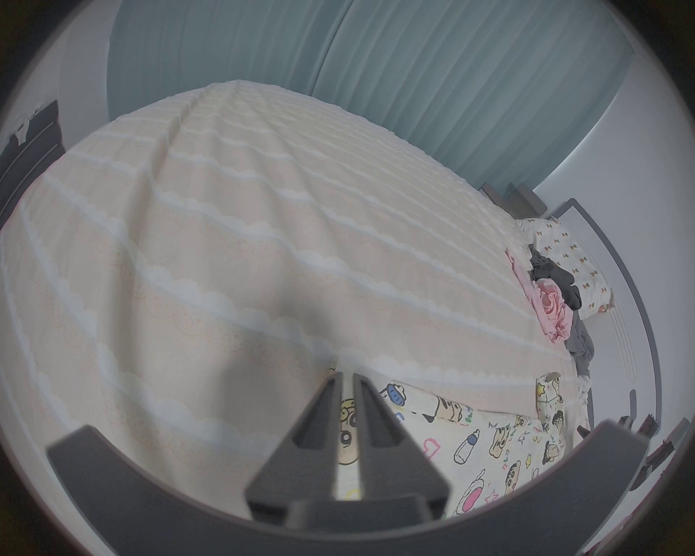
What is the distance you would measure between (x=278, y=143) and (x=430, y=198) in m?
0.340

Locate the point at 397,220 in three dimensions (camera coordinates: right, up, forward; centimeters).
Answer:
(7.7, 8.7, 27.3)

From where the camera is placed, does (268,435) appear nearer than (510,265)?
Yes

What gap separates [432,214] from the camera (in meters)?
0.346

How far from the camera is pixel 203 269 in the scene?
0.405ft

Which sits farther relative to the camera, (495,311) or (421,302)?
(495,311)

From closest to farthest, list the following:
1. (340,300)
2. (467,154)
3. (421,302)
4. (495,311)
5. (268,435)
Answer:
1. (268,435)
2. (340,300)
3. (421,302)
4. (495,311)
5. (467,154)

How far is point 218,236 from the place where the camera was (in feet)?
0.466

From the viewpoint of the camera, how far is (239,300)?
0.407ft

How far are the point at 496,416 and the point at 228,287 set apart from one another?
0.984ft

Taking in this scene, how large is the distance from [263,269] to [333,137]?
402mm

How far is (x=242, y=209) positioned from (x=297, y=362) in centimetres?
15.1

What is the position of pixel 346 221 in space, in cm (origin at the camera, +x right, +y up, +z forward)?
(-0.1, 6.9, 22.1)

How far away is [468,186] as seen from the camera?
0.748m

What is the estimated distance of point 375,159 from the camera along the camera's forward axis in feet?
1.290

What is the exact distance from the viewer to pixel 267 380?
104mm

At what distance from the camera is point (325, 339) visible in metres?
0.135

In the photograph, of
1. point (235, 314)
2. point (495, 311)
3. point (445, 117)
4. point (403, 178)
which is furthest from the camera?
point (445, 117)

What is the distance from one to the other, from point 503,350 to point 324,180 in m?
0.370

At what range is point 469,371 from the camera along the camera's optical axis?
6.95 inches

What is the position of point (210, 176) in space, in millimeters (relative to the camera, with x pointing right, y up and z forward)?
(-158, 118, 171)

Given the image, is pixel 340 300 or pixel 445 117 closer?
pixel 340 300

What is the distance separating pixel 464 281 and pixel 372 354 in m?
0.213
